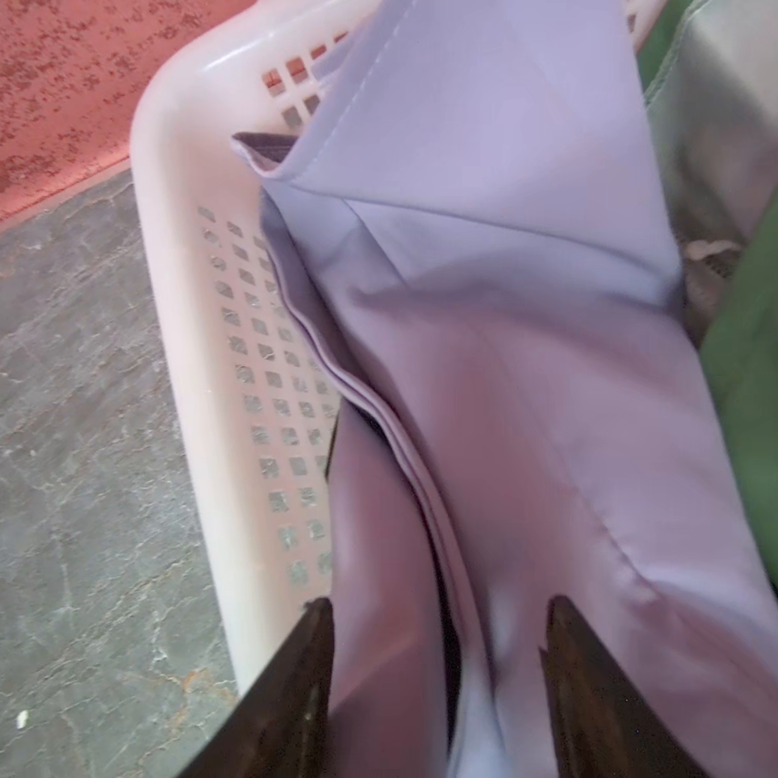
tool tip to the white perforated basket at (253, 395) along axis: 6 centimeters
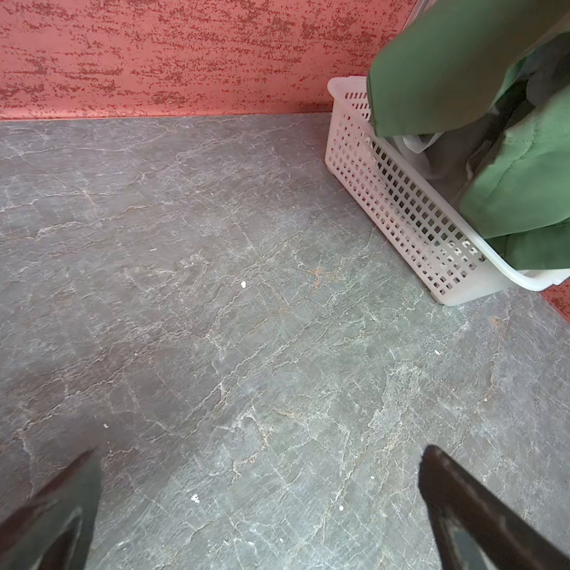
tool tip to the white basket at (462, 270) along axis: 26 centimeters
